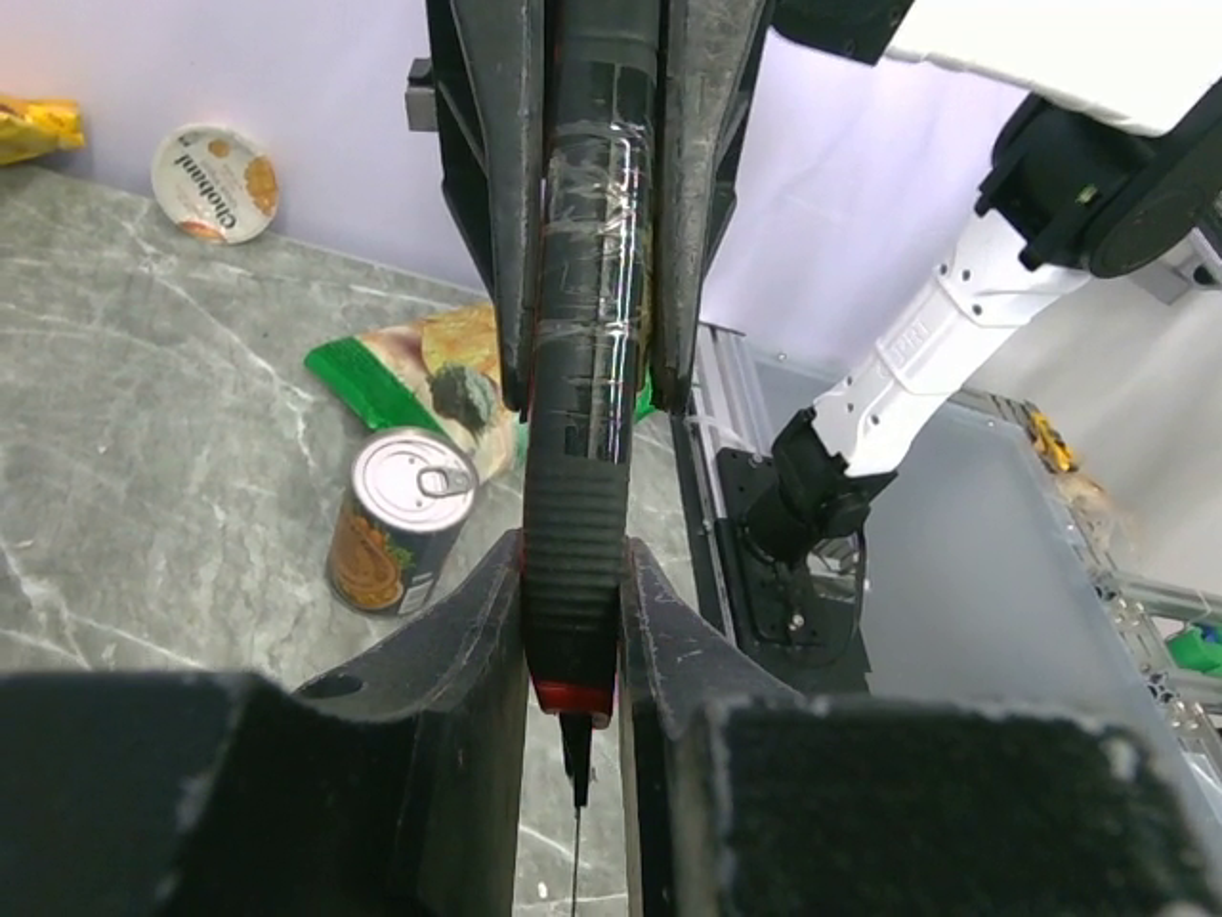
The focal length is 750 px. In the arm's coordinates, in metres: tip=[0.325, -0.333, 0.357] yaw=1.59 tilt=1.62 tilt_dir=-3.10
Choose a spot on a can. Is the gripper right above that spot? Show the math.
Can: pixel (409, 501)
Going straight down, the gripper lands at: (361, 907)
Gap right in the picture: about -0.029 m (measured in the arm's xy plane; from this camera angle, the point appears right of the landing spot)
Gap up in the picture: about 0.179 m
Picture right, in the arm's axes = (cos(yaw), sin(yaw)) = (cos(1.59), sin(1.59)) = (-0.019, 1.000)
Picture up, in the arm's axes = (-sin(yaw), cos(yaw)) = (-1.000, -0.019)
Move = gap right * picture right + gap up * picture up = -0.029 * (-0.019, 1.000) + 0.179 * (-1.000, -0.019) = (-0.178, -0.032) m
New position = tip + move = (0.325, -0.333) + (-0.178, -0.032) = (0.147, -0.365) m
Distance to move = sqrt((-0.178)^2 + (-0.032)^2) = 0.181 m
Lined up (within 0.02 m)? 0.181 >= 0.02, so no
